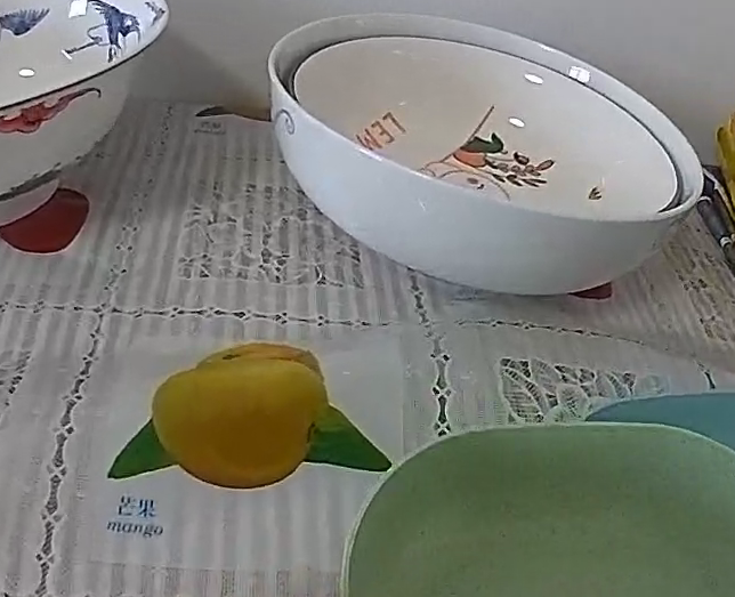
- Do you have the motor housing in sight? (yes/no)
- no
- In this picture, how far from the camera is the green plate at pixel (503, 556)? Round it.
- 16 cm
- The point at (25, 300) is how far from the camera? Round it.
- 25 cm
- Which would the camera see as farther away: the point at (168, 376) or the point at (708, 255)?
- the point at (708, 255)
